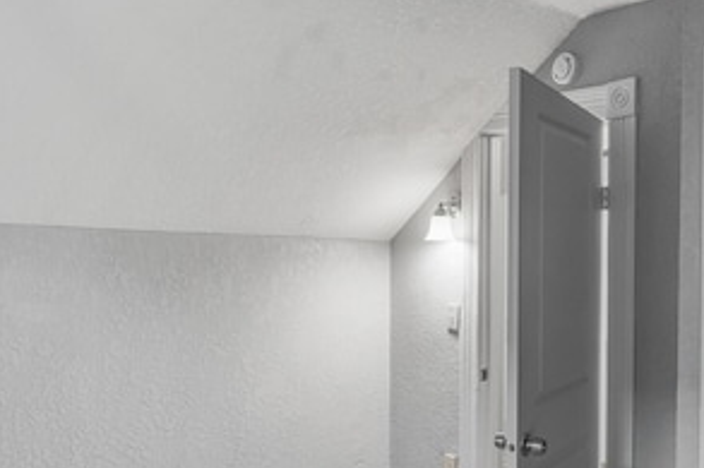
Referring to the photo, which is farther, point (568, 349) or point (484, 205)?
point (484, 205)

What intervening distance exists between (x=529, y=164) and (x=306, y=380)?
202 cm

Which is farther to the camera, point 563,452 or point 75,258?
point 75,258

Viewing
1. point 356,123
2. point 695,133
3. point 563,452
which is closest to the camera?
point 695,133

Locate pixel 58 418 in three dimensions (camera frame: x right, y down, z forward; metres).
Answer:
(-1.08, 0.71, 3.28)

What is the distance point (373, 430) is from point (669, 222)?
208 centimetres

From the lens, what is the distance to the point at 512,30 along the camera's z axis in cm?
292

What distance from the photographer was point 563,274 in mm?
2386

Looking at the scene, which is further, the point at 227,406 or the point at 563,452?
the point at 227,406

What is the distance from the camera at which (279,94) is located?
295 centimetres

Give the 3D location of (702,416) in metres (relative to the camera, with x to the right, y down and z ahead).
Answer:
(0.89, 0.46, 1.88)

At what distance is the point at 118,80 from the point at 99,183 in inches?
20.8

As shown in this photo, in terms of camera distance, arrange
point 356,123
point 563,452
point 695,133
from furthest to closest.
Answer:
1. point 356,123
2. point 563,452
3. point 695,133

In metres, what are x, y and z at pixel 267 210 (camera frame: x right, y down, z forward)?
(-0.33, -0.10, 3.55)

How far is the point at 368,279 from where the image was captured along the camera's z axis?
4.01m

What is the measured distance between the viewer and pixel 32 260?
10.7ft

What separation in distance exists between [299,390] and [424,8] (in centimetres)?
189

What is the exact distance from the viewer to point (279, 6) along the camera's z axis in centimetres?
263

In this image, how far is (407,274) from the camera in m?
3.93

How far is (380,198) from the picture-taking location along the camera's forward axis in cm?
369

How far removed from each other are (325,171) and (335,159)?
3.3 inches

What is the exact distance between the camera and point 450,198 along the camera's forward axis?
366 centimetres

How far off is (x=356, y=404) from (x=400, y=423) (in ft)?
0.78
